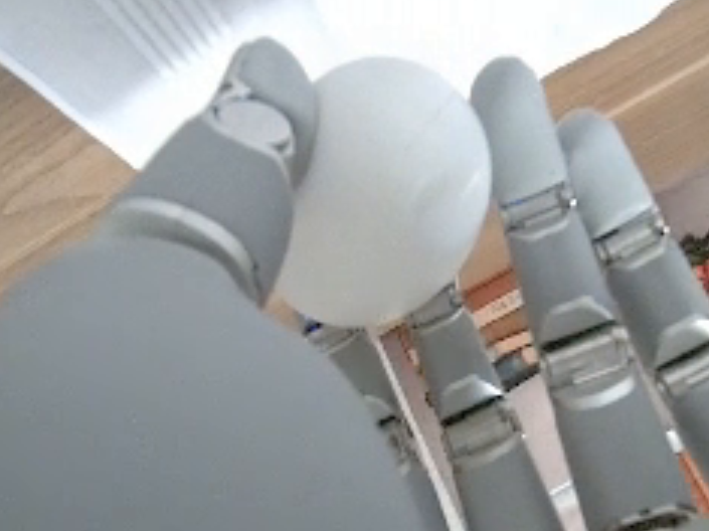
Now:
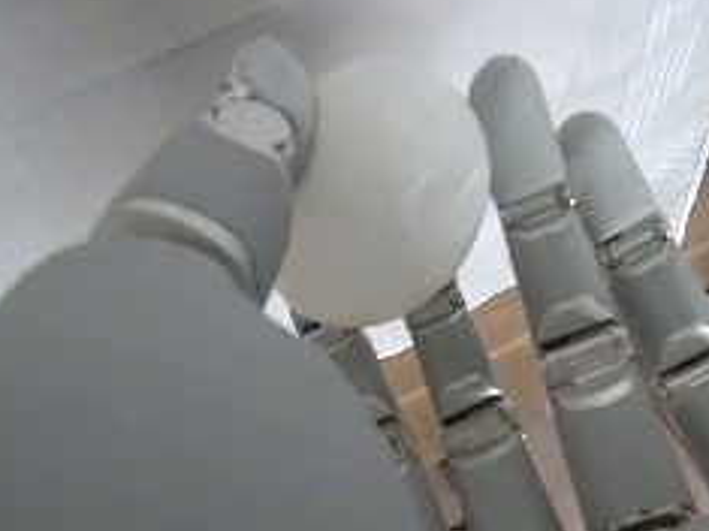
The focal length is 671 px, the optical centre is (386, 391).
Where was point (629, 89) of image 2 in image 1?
out of view
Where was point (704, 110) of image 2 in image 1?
out of view
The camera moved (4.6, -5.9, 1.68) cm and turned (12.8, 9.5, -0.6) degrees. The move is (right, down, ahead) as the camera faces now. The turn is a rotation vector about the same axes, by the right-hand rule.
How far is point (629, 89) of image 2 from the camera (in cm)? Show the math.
Match in image 1: out of view, so can't triangulate
Depth: about 27.5 cm
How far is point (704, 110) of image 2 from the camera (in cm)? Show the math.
Match in image 1: out of view, so can't triangulate
Depth: about 31.7 cm
